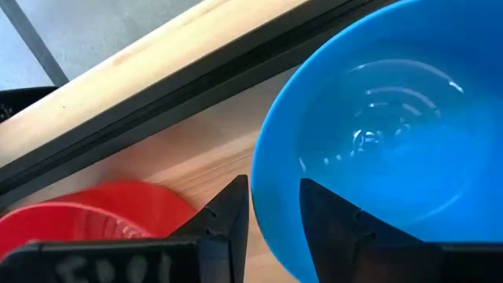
Ignoring left-right and up-down, how far ahead of the fingers along the approach axis is the red bowl near (87,220)?
Answer:
0.040 meters
Vertical offset of the red bowl near (87,220) w.r.t. gripper axis, tool frame.
Answer:
down: 0.047 meters
how much do we shift the wrist sideways to center the fingers on the red bowl near (87,220)
Answer:
left: 0.118 meters
